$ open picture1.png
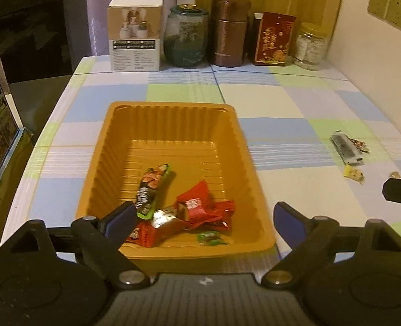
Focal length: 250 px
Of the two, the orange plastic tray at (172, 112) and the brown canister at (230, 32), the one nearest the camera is the orange plastic tray.
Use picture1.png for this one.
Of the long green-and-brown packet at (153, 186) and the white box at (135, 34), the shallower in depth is the long green-and-brown packet.
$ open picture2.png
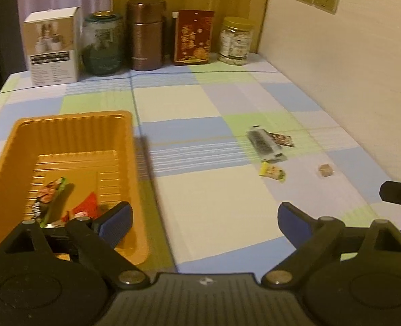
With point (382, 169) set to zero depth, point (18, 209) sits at -16 cm.
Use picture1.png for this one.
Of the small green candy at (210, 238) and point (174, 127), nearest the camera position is the small green candy at (210, 238).
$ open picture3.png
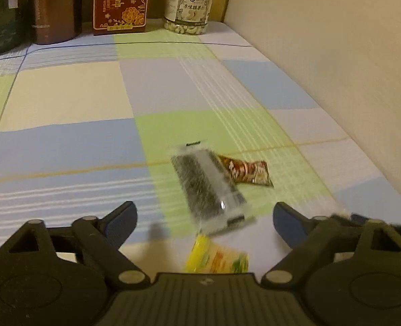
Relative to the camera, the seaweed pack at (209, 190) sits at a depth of 20 cm.
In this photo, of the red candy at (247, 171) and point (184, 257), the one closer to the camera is point (184, 257).
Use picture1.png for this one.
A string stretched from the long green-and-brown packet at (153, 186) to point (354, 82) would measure 73 cm.
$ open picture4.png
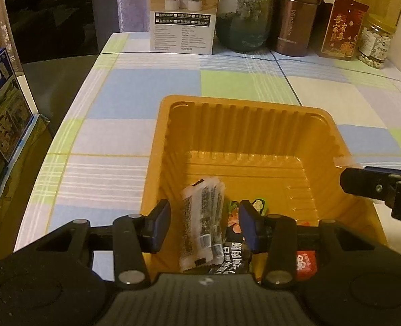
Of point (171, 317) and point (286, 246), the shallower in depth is point (171, 317).
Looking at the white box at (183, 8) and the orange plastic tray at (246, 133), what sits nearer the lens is the orange plastic tray.
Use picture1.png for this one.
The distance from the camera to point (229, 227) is 32 cm.
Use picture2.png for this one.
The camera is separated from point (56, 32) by 47 cm.
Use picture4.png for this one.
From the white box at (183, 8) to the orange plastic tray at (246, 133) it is 29 cm.
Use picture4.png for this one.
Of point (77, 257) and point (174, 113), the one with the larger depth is point (174, 113).
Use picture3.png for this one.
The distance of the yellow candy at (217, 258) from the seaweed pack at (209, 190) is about 6 cm.
